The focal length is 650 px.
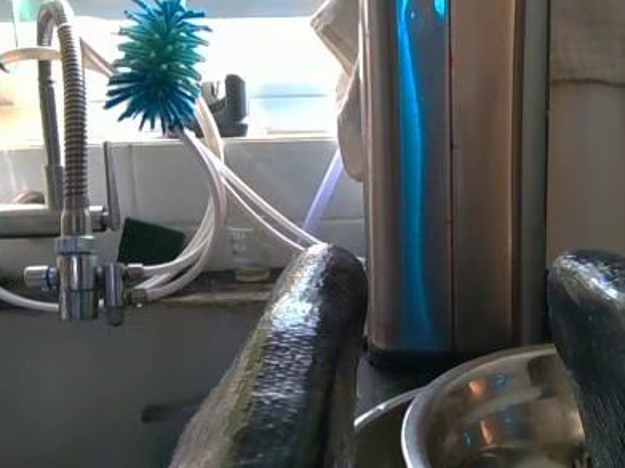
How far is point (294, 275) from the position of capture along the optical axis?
8.5 centimetres

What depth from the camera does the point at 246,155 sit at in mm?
603

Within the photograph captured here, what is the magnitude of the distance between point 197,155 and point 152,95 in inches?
2.11

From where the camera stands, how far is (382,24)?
1.151 feet

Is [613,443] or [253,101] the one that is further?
[253,101]

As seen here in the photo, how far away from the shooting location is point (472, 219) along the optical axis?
13.69 inches

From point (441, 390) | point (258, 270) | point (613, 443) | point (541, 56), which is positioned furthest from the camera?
point (258, 270)

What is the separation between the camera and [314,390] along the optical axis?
62mm

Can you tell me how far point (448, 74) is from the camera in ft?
1.106

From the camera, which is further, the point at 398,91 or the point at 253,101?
the point at 253,101

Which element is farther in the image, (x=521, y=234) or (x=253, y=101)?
(x=253, y=101)

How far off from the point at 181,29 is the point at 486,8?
8.16 inches

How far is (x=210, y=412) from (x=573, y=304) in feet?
0.168

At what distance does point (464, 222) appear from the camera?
34.9cm

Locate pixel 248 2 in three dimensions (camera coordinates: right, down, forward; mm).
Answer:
(-61, -227, 616)

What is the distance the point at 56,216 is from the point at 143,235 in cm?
7.5

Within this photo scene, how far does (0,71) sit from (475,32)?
0.436 meters

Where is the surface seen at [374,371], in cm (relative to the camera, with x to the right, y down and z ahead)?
(3.8, 8.3, 37.7)

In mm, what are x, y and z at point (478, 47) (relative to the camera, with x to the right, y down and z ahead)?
(91, -103, 331)

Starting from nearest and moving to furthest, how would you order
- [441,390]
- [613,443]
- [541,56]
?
1. [613,443]
2. [441,390]
3. [541,56]

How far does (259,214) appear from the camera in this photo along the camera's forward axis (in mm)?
535

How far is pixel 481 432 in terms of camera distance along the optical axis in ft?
0.743

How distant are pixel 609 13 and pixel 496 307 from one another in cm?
23.4
